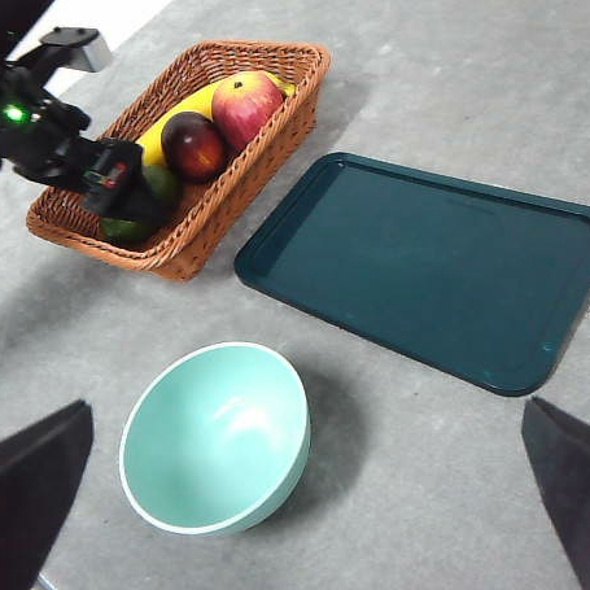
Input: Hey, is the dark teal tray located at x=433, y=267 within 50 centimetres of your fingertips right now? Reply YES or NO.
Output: YES
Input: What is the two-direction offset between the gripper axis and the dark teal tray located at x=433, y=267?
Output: 9.5 centimetres right / 8.1 centimetres down
